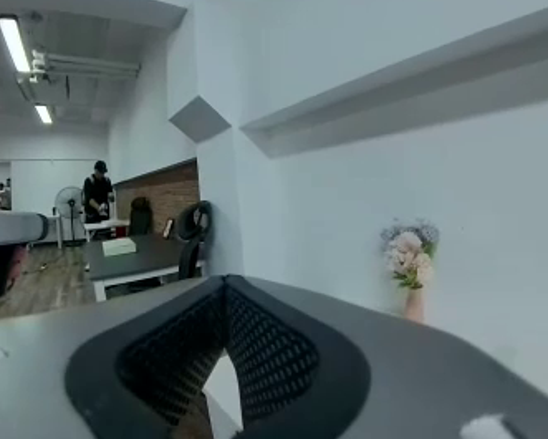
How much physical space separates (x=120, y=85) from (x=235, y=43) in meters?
3.633

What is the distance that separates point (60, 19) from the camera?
1550 mm

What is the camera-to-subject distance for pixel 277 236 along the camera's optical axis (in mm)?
1227

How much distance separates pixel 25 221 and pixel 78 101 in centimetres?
539.1

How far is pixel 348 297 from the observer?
0.982 metres

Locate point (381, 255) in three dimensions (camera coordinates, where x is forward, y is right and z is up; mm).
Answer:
(851, 363, -131)

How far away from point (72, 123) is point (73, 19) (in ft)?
13.248

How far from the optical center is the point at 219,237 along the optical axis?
4.168ft

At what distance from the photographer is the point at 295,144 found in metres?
1.043

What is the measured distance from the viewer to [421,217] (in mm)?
726

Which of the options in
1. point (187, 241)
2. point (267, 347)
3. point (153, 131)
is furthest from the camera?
point (153, 131)

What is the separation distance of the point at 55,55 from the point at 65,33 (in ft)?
1.110

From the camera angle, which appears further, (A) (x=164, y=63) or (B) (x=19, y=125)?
(B) (x=19, y=125)

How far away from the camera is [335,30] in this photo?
60.9 centimetres

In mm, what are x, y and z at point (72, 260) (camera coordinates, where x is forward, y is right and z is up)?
(4000, -3843, -1021)

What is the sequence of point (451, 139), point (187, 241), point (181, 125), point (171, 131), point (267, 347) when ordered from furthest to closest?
point (171, 131) → point (181, 125) → point (187, 241) → point (451, 139) → point (267, 347)

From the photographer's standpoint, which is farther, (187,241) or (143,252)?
(143,252)

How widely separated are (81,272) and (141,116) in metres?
2.881

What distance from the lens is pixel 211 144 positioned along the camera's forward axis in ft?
3.980

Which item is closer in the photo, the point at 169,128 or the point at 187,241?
the point at 187,241

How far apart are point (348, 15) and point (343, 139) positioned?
1.378ft

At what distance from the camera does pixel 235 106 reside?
3.380 ft

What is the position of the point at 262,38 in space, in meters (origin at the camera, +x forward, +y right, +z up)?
(0.829, -0.025, 0.717)
